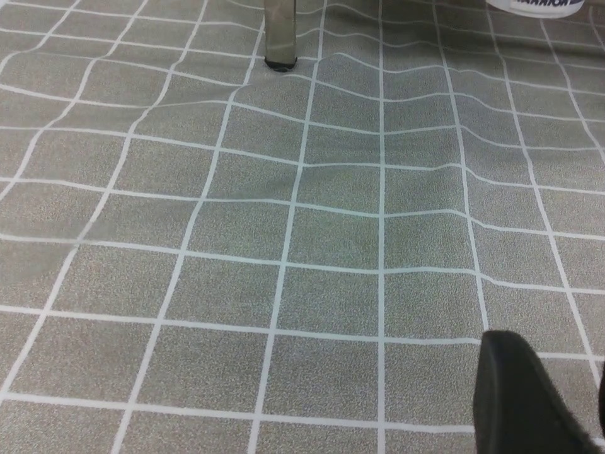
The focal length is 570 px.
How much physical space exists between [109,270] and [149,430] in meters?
0.10

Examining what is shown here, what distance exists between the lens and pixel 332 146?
42.9 centimetres

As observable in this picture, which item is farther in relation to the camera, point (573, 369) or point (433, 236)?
point (433, 236)

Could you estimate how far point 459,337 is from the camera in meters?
0.30

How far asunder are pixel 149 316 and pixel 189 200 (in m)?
0.09

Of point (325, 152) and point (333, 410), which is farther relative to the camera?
point (325, 152)

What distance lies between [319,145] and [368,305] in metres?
0.16

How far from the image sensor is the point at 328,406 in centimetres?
27.0

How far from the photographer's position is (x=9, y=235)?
34.1cm

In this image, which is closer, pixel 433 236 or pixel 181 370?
pixel 181 370

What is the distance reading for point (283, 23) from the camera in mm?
491

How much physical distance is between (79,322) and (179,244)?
7.0cm

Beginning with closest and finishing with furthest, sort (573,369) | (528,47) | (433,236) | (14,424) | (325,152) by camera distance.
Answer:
1. (14,424)
2. (573,369)
3. (433,236)
4. (325,152)
5. (528,47)

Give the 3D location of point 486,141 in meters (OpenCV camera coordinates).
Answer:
(0.147, -0.068, 0.447)

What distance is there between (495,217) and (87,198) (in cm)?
26.4

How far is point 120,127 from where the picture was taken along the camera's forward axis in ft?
1.40

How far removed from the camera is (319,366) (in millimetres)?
286

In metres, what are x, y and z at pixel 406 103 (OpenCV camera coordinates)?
(0.089, -0.106, 0.481)

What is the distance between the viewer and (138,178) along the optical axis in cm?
38.5

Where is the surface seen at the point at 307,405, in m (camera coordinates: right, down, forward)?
(0.003, 0.085, 0.270)

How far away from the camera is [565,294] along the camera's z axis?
327 millimetres

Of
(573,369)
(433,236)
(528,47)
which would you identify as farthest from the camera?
(528,47)

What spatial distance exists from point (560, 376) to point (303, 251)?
159 mm
